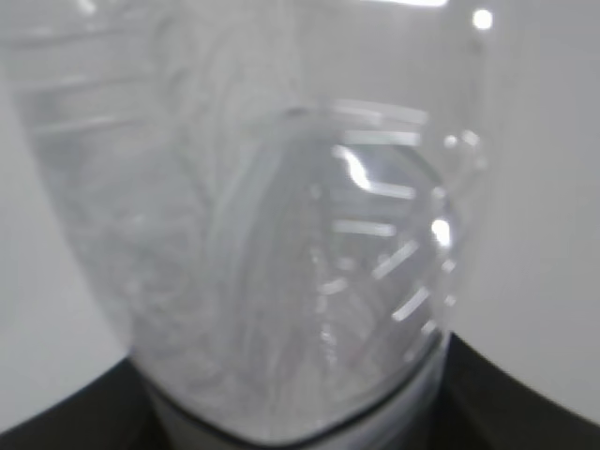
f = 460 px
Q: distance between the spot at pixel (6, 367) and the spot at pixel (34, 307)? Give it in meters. About 0.043 m.
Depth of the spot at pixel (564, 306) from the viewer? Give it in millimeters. The spot at pixel (564, 306) sits about 275 mm away.
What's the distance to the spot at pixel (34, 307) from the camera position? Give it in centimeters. Roughly 32.5 cm.
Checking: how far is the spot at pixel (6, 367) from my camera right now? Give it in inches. About 11.7 in.
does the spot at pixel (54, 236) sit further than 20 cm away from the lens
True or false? True.
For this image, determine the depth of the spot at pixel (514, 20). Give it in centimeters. 37.9 cm or so.
